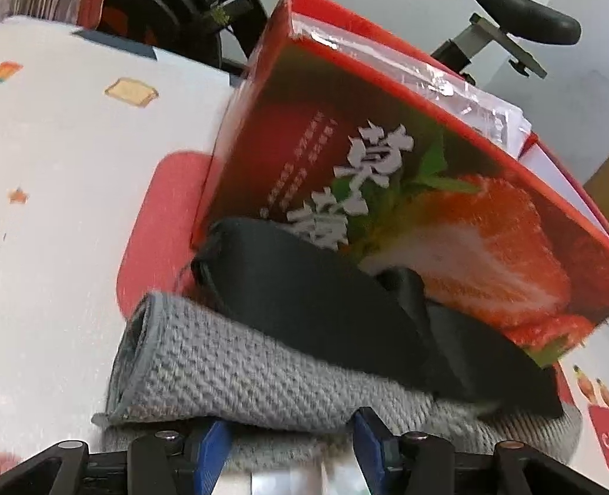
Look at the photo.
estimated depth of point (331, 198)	22 centimeters
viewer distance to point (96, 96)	30 centimeters
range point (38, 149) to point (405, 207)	22 centimeters
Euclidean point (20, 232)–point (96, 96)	16 centimeters
